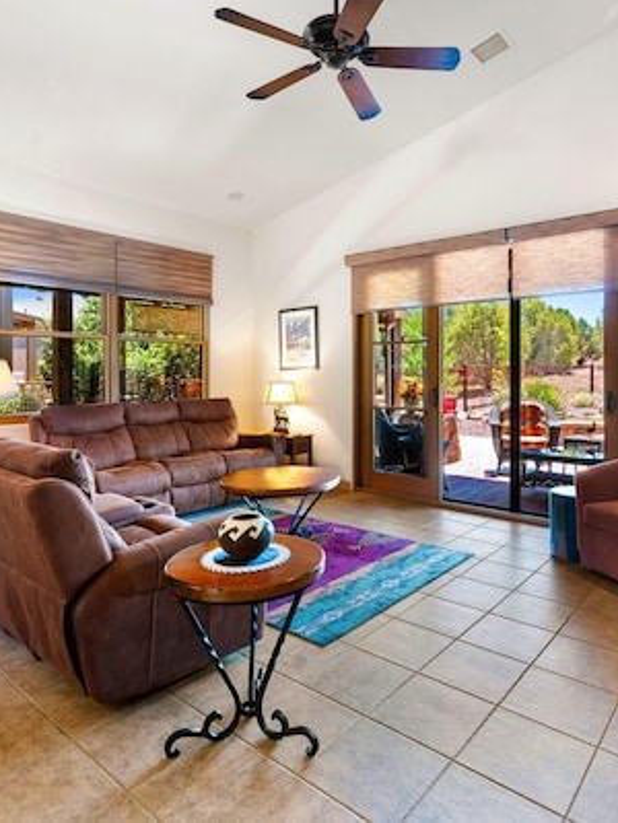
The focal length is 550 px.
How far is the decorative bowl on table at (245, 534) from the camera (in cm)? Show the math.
Endpoints: (216, 533), (274, 533)
True span: about 19.2 cm
Apparent span = 274 - 216 = 58 px
Depth = focal length * true span / apparent span = 550 * 19.2 / 58 = 182.1 cm
